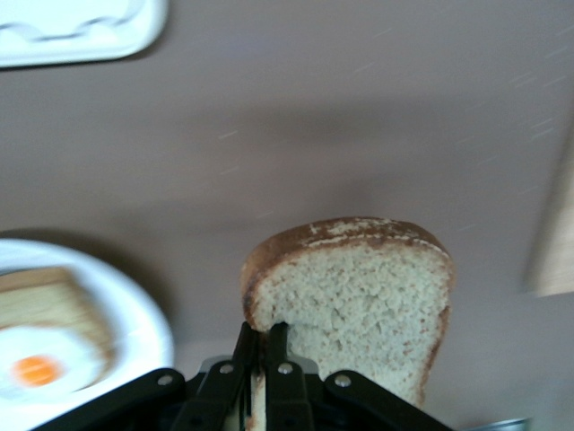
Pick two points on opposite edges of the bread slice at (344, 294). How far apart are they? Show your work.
True size ≈ 10.2 cm
Opposite edges: (244, 265), (446, 324)
Size in the image = √((446 − 244)² + (324 − 265)²) = 210 px
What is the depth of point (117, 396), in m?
0.10
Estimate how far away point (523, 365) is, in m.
0.46
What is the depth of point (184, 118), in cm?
26.4
